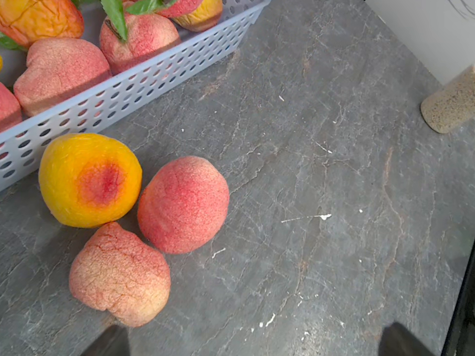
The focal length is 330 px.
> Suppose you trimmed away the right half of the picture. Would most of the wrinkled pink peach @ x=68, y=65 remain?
Yes.
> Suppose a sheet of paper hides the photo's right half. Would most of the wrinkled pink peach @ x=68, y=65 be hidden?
No.
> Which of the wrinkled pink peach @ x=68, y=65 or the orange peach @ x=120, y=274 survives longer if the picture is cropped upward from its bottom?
The wrinkled pink peach.
